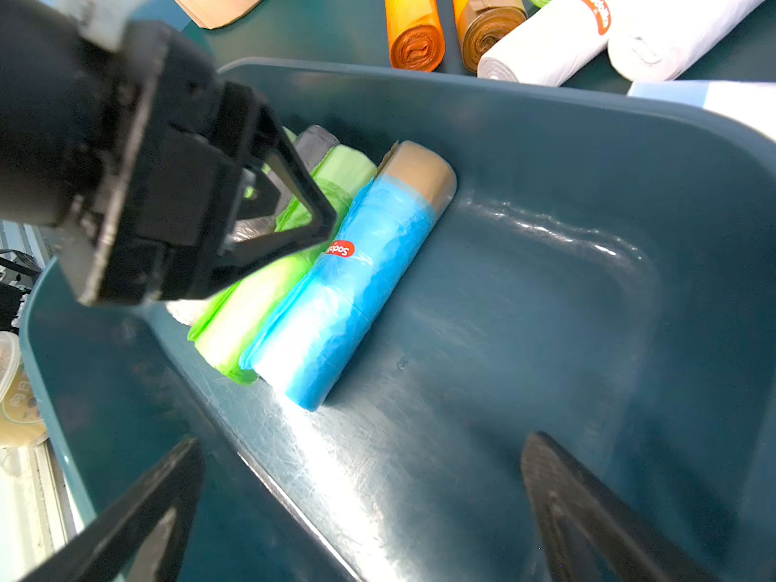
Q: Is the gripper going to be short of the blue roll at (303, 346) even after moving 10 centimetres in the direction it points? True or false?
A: false
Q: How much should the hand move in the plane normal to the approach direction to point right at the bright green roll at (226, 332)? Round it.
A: 8 centimetres left and 2 centimetres down
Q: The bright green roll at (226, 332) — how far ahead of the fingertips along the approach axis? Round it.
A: ~9 centimetres
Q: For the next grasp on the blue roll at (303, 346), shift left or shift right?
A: left
